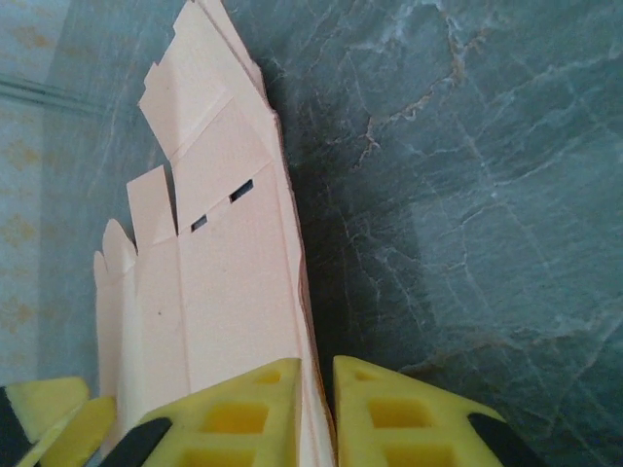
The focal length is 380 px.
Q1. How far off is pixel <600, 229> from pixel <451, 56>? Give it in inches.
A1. 2.1in

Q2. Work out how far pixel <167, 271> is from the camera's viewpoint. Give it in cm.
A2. 21.4cm

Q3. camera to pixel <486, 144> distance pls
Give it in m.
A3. 0.089m

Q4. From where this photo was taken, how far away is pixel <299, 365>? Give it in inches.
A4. 3.3in

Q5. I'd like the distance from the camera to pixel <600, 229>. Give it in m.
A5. 0.072m

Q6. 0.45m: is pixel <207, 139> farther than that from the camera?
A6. Nope

